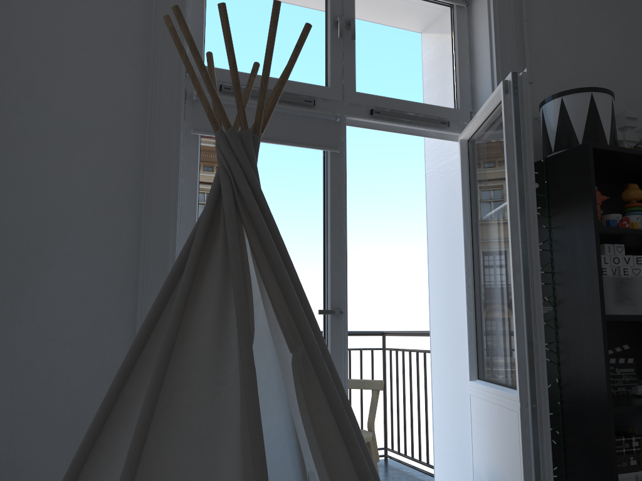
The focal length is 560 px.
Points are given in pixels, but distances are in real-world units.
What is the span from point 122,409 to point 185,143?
3.68ft

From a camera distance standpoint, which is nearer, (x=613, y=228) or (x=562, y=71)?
(x=613, y=228)

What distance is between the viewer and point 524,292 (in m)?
1.71

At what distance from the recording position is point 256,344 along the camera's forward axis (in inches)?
49.1

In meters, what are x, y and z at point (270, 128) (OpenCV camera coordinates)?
(-0.19, -0.44, 2.07)

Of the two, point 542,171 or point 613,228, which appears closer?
point 613,228

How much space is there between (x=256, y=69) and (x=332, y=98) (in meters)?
0.85

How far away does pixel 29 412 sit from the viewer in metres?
1.56

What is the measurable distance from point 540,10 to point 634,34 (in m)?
0.59

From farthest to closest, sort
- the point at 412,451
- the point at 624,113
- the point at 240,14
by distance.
1. the point at 412,451
2. the point at 624,113
3. the point at 240,14

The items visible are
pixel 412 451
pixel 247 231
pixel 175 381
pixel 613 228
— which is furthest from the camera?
pixel 412 451

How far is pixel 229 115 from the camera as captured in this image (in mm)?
2016

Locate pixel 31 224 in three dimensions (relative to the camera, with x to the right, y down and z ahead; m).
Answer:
(-0.85, -0.06, 1.63)

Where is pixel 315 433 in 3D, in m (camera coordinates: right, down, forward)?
(-0.01, 0.34, 1.00)

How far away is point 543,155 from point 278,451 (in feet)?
5.14

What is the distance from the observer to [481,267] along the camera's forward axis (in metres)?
2.16

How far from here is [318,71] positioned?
7.24 ft

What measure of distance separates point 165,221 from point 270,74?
2.48 ft

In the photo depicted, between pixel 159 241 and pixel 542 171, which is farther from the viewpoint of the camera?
pixel 542 171

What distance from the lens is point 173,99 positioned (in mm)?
1800

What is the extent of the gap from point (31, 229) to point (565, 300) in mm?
1786

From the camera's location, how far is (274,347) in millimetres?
1274

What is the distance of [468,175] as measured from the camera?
7.64 ft
